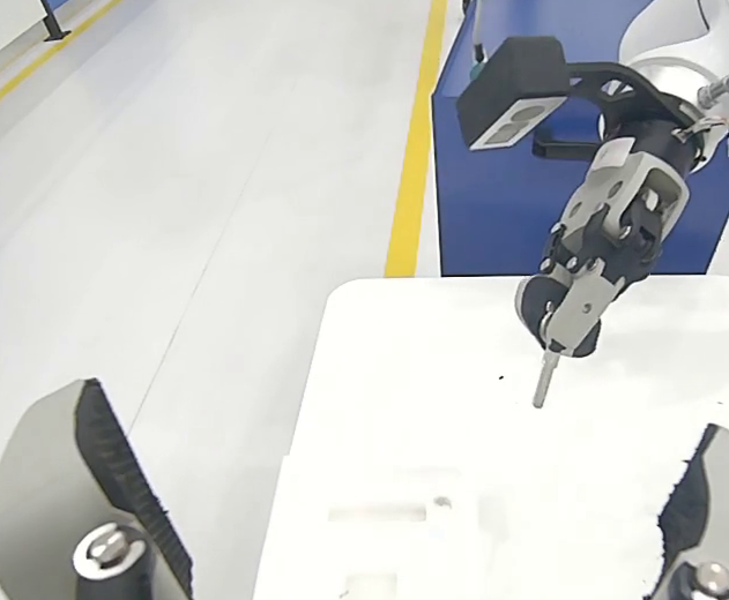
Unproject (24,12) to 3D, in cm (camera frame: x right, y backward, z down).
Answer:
(-210.2, -382.8, -177.7)

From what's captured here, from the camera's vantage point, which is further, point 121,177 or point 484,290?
point 121,177

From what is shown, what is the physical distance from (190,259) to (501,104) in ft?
6.038

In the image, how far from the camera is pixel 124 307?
186.3 centimetres

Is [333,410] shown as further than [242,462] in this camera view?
No

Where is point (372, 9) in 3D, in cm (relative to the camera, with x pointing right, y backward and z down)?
(5.7, -361.6, -172.1)

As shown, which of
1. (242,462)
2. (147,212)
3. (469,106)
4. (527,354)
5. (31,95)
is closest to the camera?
(469,106)

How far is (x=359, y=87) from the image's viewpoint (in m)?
2.855

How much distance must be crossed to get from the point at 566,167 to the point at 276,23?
3.343 meters

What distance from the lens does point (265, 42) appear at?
11.338 feet

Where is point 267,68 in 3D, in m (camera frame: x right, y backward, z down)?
(-0.499, -3.166, -1.194)

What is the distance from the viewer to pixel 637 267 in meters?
0.312

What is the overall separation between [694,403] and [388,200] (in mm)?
1630

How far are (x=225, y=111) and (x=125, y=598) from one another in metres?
2.985

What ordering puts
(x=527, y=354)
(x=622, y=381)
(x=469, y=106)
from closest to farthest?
(x=469, y=106) → (x=622, y=381) → (x=527, y=354)

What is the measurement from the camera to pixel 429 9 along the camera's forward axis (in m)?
3.505

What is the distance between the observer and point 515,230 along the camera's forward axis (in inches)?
32.41

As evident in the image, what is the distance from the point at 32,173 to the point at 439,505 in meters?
2.743

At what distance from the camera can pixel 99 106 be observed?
10.178 ft

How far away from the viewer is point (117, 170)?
2560 millimetres

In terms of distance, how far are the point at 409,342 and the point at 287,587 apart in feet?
1.172

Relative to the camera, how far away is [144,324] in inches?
70.46

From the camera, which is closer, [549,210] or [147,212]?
[549,210]
